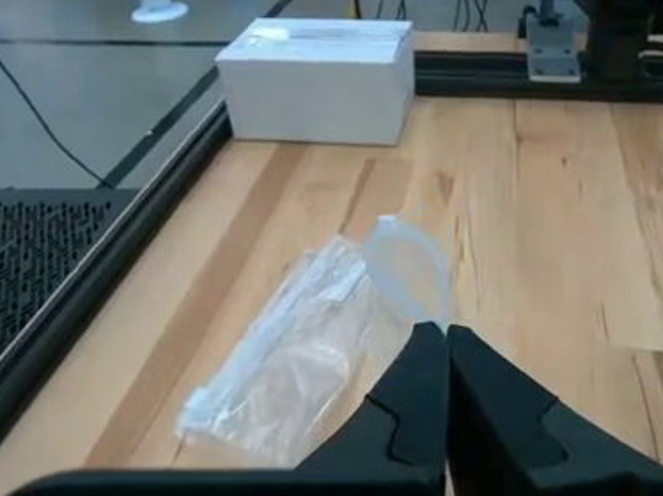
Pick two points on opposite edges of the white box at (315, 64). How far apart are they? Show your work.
Actual size ~ 11.5 cm
Endpoints: (313, 140), (317, 20)
Size in the image = sqrt((317 - 313)**2 + (140 - 20)**2) = 120 px
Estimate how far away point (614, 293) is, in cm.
37.1
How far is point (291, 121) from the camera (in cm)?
52.3
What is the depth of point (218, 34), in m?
2.921
